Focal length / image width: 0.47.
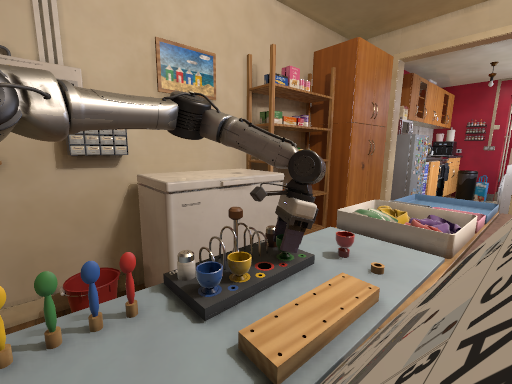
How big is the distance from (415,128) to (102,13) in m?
5.49

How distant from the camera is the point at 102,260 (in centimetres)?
173.6

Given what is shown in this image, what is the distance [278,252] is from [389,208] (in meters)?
0.62

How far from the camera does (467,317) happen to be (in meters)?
0.06

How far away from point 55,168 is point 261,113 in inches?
61.31

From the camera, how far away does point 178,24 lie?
1.85 metres

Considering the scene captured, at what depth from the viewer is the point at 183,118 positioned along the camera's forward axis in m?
0.60

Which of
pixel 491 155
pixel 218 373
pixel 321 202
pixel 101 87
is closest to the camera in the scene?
pixel 218 373

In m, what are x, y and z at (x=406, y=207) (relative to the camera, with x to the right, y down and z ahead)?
(0.594, 0.061, 1.003)

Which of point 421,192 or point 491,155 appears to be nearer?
point 421,192

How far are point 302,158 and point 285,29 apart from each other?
2.54 meters

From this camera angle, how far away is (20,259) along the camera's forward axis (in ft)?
4.78

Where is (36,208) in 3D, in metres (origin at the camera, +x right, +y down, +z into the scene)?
(-1.273, 0.096, 1.472)

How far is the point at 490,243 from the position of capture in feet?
0.53

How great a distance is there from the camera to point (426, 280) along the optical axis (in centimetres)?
55.6

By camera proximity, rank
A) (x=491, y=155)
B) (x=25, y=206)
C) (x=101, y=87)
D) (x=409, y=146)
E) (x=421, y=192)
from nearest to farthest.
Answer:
(x=25, y=206), (x=101, y=87), (x=409, y=146), (x=421, y=192), (x=491, y=155)

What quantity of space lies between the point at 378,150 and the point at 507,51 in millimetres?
2609

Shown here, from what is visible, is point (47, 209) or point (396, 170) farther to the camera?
point (396, 170)

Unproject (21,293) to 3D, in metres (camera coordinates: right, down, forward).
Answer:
(-1.368, 0.592, 1.481)

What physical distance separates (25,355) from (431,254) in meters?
0.83

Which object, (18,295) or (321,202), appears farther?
(321,202)

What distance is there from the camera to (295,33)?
8.599 ft

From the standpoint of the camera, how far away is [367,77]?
2.63 metres
